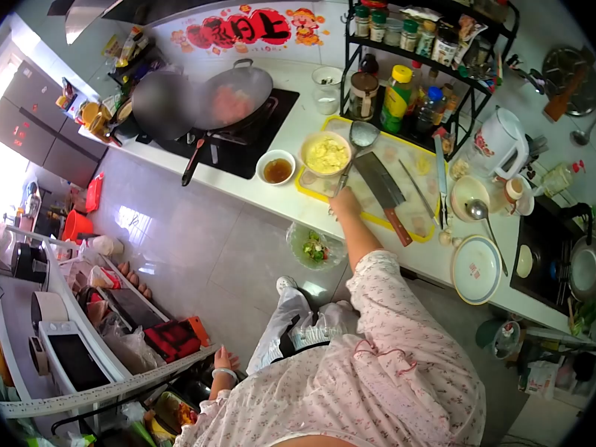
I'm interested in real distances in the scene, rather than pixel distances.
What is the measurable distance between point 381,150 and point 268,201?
38.9cm

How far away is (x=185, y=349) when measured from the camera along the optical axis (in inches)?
43.14

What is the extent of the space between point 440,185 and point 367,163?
244 millimetres

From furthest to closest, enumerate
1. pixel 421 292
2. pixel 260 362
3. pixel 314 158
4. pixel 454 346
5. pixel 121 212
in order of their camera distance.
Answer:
1. pixel 121 212
2. pixel 421 292
3. pixel 314 158
4. pixel 260 362
5. pixel 454 346

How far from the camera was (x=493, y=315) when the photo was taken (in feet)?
3.35

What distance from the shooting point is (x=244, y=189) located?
722 mm

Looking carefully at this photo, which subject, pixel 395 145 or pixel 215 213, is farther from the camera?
pixel 215 213

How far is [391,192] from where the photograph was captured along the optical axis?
62.5cm

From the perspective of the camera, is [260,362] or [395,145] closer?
[260,362]

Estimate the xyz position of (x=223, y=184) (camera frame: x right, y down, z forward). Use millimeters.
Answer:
(-254, -134, 743)

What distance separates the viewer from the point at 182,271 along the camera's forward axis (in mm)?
1563

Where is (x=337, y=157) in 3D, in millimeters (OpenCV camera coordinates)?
(111, -184, 611)

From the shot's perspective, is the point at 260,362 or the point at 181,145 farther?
the point at 181,145

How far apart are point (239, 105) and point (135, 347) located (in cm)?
123.4

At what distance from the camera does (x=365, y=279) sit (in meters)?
0.34

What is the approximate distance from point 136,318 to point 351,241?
1.33 m

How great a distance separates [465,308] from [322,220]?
130.0cm

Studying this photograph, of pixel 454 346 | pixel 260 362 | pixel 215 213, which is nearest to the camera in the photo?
pixel 454 346

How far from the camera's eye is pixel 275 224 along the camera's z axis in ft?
4.79

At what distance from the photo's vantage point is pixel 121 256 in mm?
1647

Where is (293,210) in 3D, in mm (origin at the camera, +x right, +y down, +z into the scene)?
(-12, -39, 677)

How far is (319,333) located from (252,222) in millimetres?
1114

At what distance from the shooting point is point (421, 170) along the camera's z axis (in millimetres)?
623
